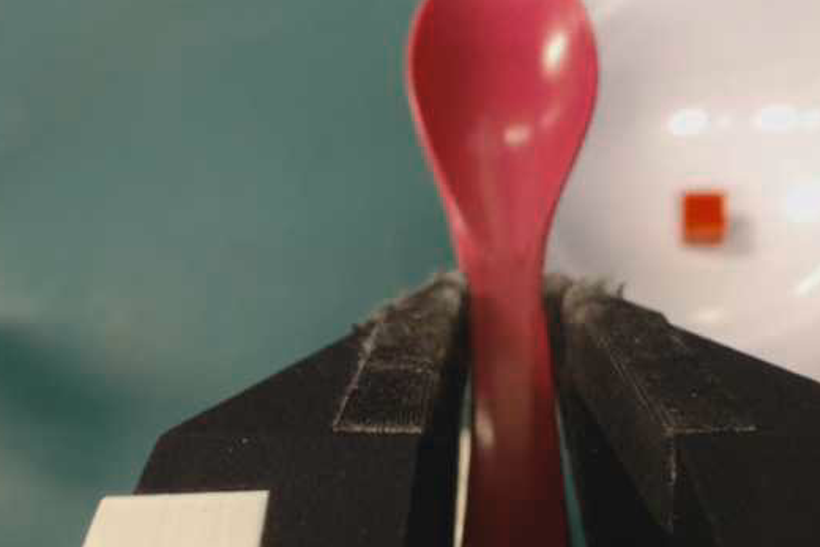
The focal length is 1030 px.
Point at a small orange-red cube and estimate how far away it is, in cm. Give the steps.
Position in the image: (702, 207)
Edge pixels: (704, 191), (704, 243)
Apparent span = 243 - 191 = 52 px
Real span ≈ 1.7 cm
Distance from the camera = focal length * real span / apparent span = 1030 * 1.7 / 52 = 33.7 cm
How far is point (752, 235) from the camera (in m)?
0.349
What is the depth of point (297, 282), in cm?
38.3
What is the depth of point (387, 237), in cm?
38.6
